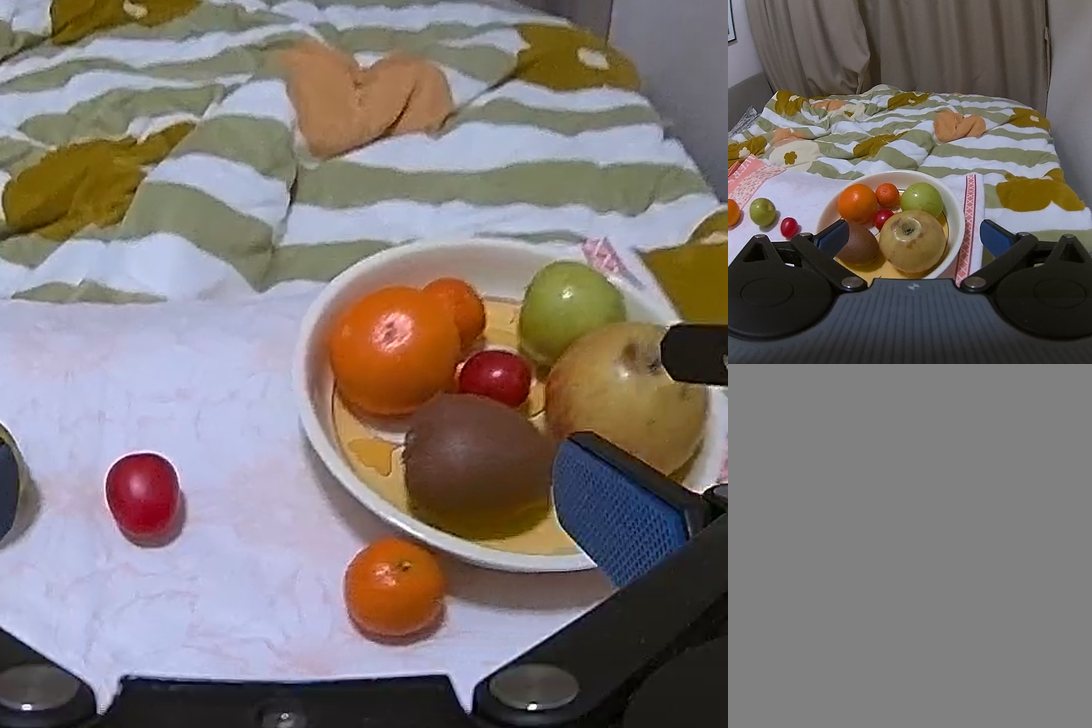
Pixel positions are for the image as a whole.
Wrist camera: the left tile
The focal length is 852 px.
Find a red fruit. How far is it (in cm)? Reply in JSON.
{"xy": [144, 490], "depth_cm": 32.2}
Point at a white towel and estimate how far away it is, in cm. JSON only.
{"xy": [79, 391], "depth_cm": 38.9}
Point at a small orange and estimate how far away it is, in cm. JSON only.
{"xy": [394, 585], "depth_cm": 28.8}
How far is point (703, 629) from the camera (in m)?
0.072
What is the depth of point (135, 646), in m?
0.288
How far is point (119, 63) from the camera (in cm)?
104.9
